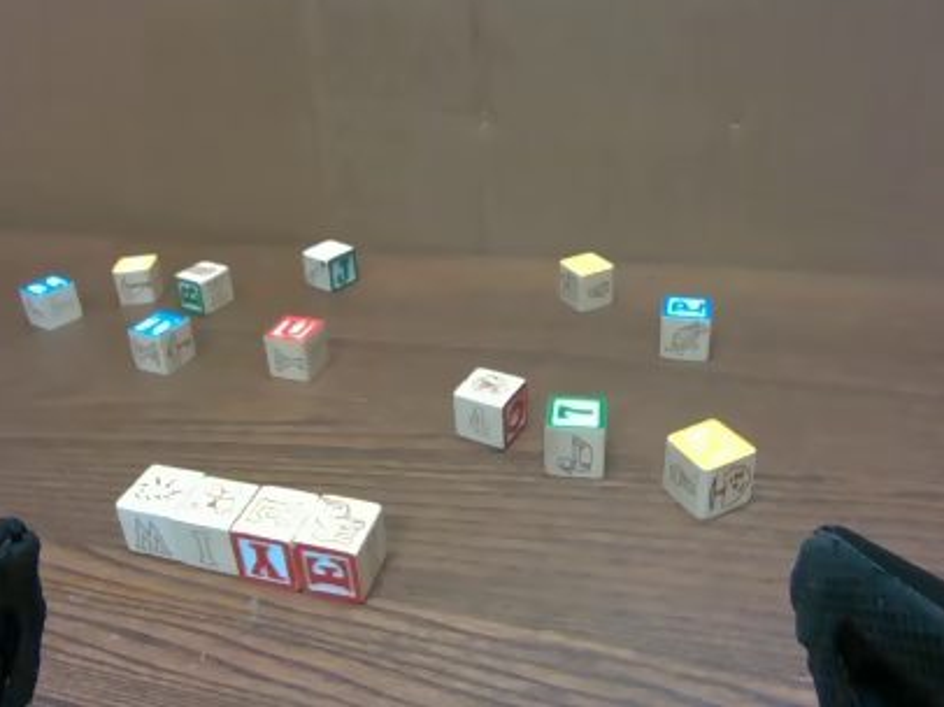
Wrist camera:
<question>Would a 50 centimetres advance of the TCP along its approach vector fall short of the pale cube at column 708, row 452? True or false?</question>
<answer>false</answer>
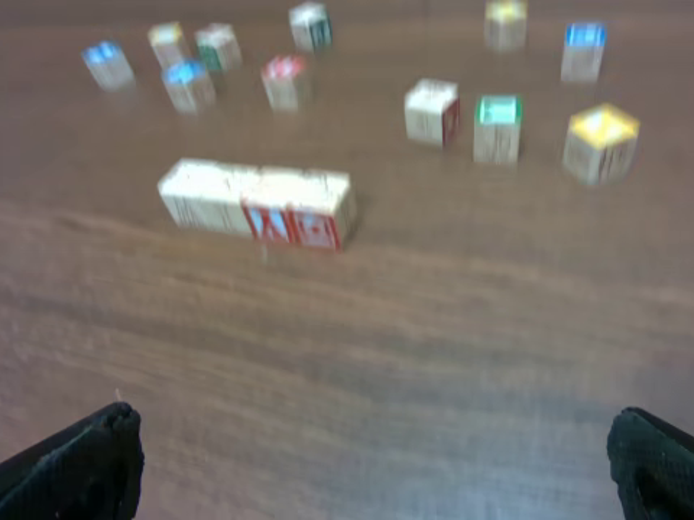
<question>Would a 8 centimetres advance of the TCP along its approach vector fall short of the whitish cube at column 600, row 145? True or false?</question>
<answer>true</answer>
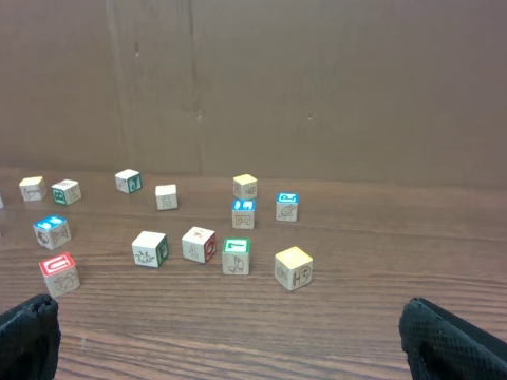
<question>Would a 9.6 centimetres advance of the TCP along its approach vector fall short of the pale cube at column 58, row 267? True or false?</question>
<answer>true</answer>
